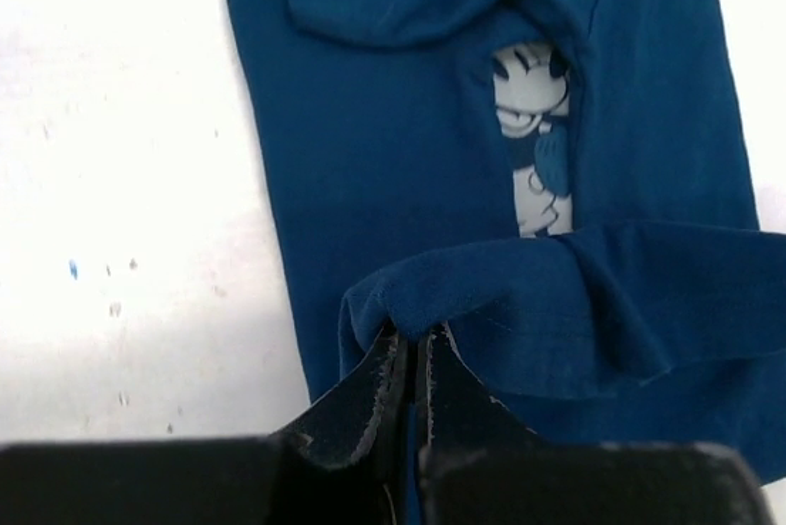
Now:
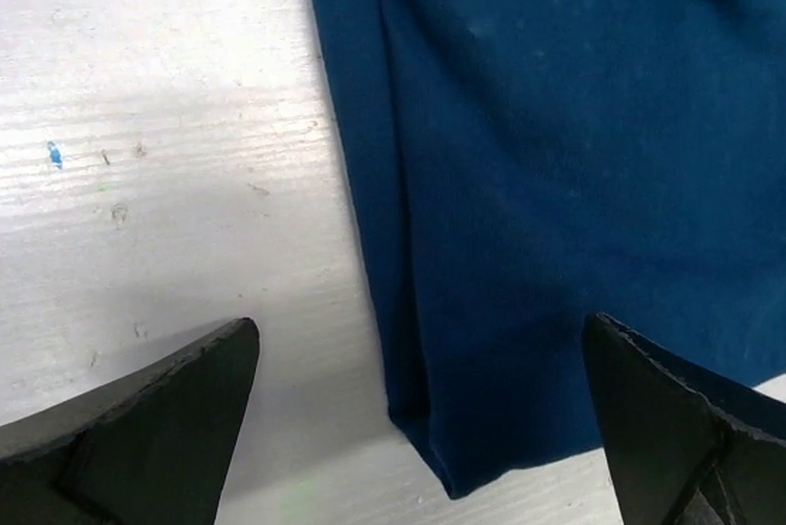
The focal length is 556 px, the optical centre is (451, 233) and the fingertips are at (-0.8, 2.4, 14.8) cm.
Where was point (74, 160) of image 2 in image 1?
[86, 271]
